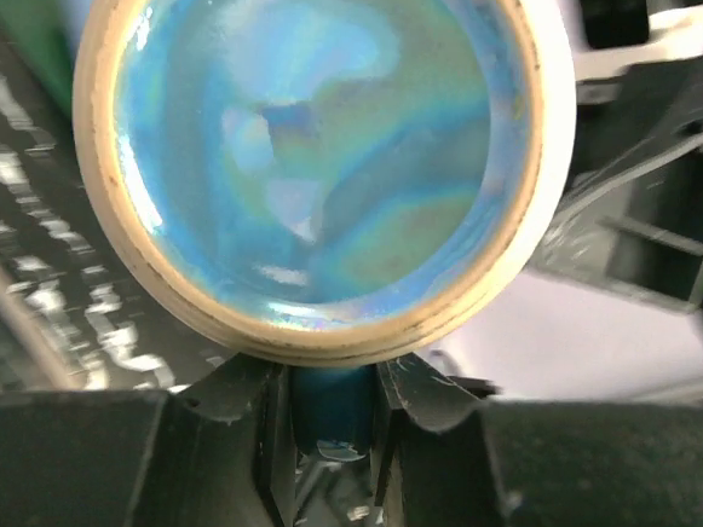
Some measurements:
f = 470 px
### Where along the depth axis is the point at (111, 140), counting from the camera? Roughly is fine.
8 centimetres

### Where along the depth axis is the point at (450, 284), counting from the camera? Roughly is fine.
8 centimetres

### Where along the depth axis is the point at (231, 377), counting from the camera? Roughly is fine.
9 centimetres

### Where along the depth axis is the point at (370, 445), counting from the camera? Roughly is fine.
11 centimetres

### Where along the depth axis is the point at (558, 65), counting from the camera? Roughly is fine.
8 centimetres

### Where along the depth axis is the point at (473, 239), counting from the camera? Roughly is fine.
8 centimetres

